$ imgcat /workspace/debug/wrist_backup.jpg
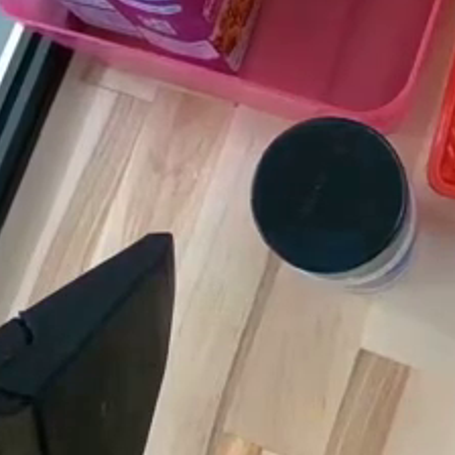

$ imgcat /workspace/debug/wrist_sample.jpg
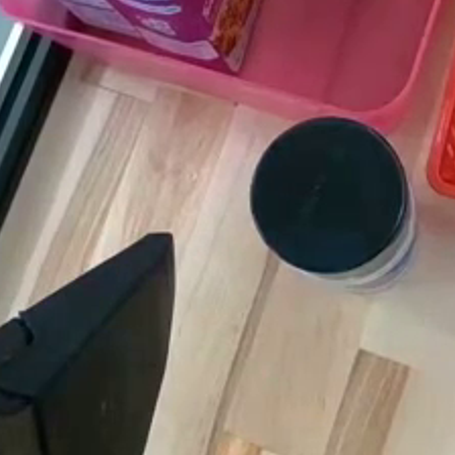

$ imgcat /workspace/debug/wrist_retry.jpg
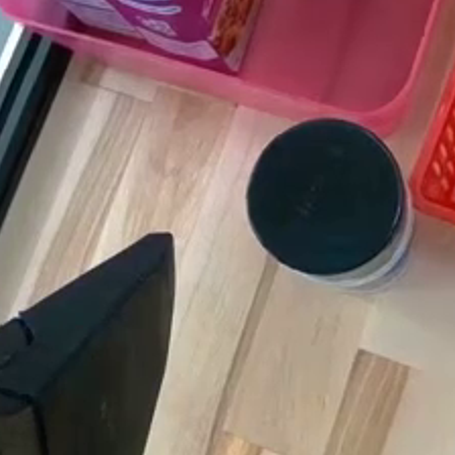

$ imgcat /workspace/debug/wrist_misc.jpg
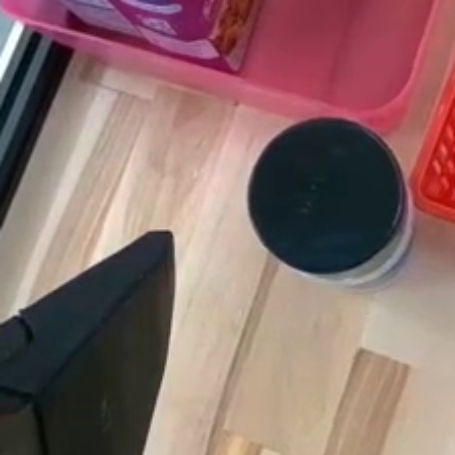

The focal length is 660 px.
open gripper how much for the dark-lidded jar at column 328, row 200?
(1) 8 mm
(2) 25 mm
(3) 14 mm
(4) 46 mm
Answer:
(4)
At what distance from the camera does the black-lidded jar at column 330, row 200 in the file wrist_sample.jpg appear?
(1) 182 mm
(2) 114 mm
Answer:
(1)
